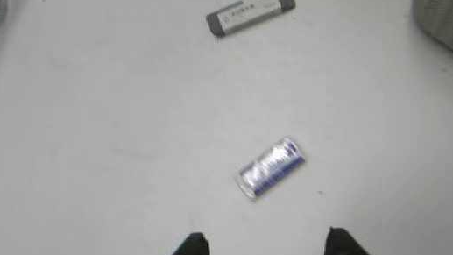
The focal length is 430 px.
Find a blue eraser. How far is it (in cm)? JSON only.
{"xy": [270, 166], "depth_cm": 30.7}
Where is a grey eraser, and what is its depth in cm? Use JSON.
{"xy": [251, 10], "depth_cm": 30.8}
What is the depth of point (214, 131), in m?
0.312
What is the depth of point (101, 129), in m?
0.318
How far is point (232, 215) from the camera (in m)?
0.306
